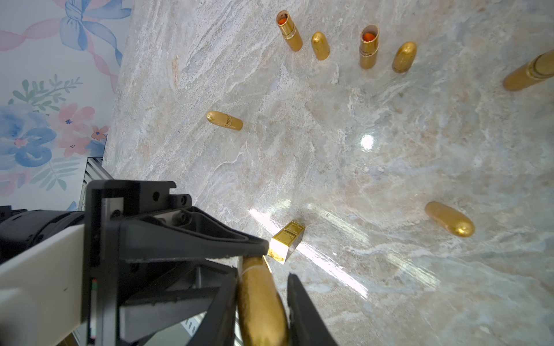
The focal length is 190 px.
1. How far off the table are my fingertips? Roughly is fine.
0.20 m.
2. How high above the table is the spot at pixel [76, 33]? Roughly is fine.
0.06 m.
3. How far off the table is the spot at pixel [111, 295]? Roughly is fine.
0.23 m.
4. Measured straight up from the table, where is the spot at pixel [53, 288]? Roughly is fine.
0.25 m.
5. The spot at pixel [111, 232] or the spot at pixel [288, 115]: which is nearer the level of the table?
The spot at pixel [288, 115].
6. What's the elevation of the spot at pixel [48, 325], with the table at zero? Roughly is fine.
0.25 m.
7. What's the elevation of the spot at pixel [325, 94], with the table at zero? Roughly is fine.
0.00 m.
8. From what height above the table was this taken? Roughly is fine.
0.28 m.
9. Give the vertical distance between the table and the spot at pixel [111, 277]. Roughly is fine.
0.23 m.
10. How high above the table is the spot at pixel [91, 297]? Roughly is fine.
0.23 m.
